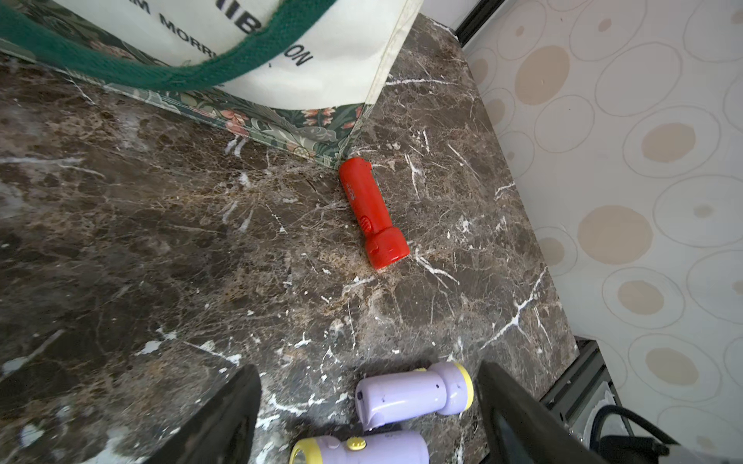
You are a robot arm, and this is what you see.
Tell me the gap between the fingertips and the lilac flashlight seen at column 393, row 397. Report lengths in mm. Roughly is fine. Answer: That's about 166 mm.
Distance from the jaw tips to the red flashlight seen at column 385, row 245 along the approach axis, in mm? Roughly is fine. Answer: Something like 176 mm.
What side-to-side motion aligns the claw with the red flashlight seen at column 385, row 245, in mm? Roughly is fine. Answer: I'd say 19 mm to the right.
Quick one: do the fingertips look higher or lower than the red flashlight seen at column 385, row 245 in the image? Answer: The fingertips are lower in the image.
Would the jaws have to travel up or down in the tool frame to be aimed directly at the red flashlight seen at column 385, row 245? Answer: To aim directly at the red flashlight seen at column 385, row 245, the end effector must shift, in its own frame, down.
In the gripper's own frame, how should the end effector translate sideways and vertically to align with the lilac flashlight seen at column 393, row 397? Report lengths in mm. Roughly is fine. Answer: You'd move 23 mm to the right and 141 mm down.
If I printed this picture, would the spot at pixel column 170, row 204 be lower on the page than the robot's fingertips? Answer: No.
